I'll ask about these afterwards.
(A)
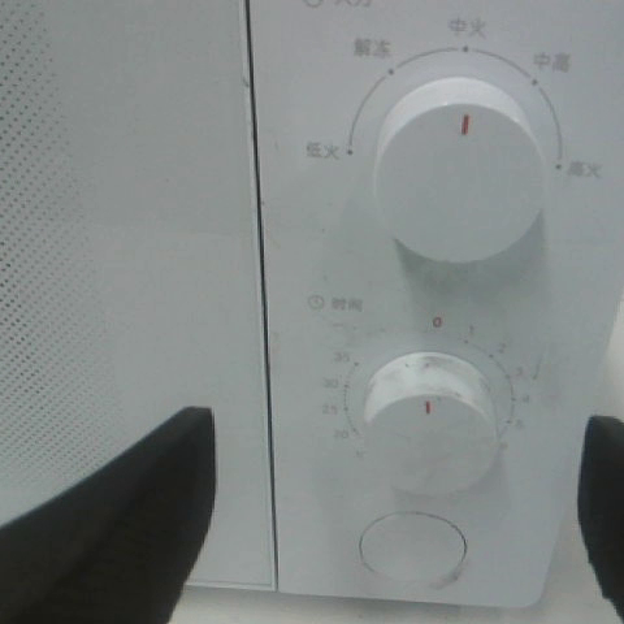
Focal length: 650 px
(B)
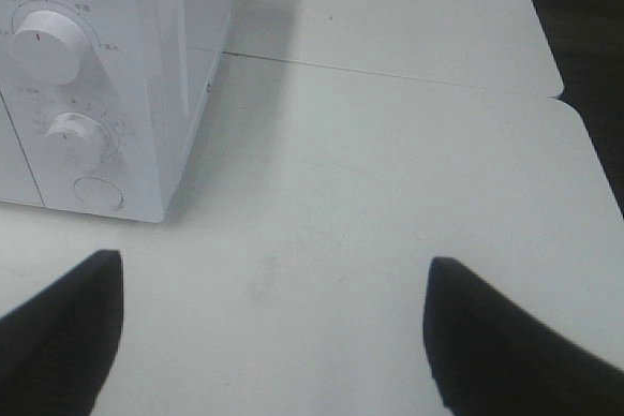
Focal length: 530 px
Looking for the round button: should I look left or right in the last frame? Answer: Left
